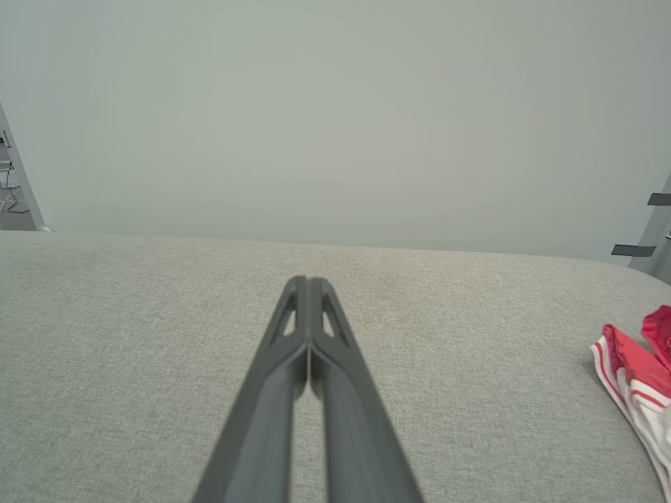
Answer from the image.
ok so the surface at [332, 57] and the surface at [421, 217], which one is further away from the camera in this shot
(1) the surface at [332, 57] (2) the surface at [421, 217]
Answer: 2
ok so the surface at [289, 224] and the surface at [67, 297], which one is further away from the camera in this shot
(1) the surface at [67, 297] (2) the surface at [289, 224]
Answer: 2
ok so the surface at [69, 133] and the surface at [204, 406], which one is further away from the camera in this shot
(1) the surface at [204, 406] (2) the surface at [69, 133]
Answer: 2
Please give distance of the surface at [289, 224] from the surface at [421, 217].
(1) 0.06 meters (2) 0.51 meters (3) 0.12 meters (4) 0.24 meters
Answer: 4
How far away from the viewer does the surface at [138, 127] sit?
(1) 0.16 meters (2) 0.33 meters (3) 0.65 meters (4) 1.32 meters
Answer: 3
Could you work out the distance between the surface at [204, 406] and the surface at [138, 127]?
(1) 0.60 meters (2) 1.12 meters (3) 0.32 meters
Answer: 1
